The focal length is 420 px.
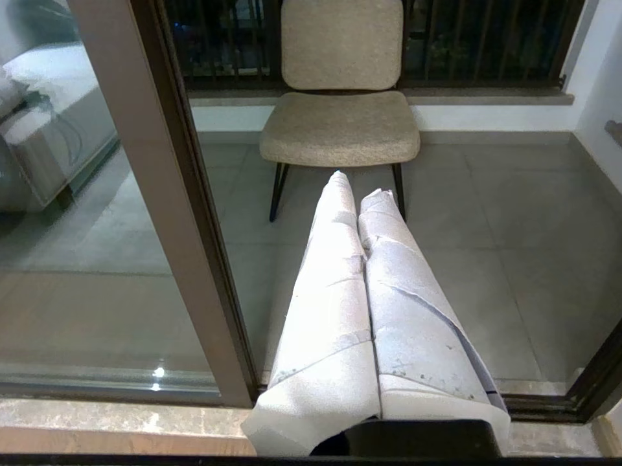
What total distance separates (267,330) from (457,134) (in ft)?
4.841

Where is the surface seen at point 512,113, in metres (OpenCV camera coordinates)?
(1.034, -0.608, 2.139)

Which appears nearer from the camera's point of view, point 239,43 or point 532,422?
point 532,422

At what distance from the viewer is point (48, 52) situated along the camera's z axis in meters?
0.576

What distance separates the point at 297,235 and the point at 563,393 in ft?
3.553

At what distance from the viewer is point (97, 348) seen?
110.5 centimetres

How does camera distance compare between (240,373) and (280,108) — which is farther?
(280,108)

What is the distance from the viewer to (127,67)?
55.5 cm

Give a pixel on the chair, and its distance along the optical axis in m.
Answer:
(339, 85), 1.938 m

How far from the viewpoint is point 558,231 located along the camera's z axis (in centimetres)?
169.0

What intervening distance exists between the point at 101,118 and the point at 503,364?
50.45 inches

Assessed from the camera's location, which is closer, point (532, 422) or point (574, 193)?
point (532, 422)

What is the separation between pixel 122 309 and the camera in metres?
0.974

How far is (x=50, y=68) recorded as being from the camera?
0.591m

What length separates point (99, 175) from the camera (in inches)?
27.91

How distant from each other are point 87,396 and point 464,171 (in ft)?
5.835

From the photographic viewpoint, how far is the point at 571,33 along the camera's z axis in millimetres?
1933

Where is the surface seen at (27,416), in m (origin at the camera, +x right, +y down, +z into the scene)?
(-0.815, 0.530, 1.213)
